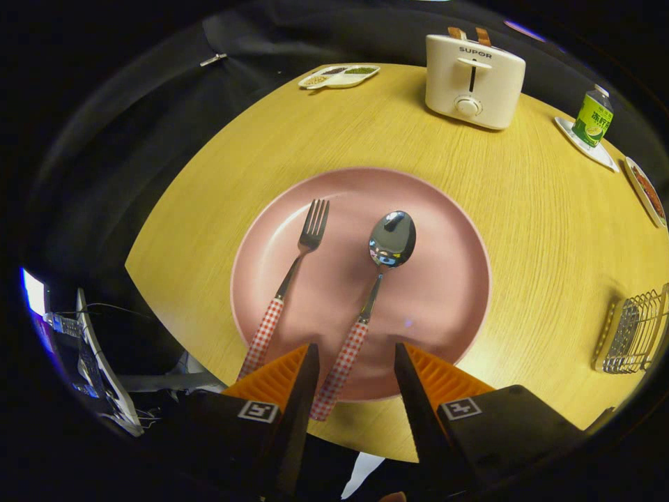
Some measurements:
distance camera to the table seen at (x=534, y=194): 17 centimeters
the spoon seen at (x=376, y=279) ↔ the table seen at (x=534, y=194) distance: 21 centimeters
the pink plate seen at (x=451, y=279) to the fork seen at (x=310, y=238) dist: 13 centimeters
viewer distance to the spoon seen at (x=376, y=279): 18 centimeters
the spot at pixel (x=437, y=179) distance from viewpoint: 21 centimeters
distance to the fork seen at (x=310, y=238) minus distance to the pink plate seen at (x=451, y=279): 4 centimeters
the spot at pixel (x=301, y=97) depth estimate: 36 centimeters
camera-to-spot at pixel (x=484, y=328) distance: 15 centimeters
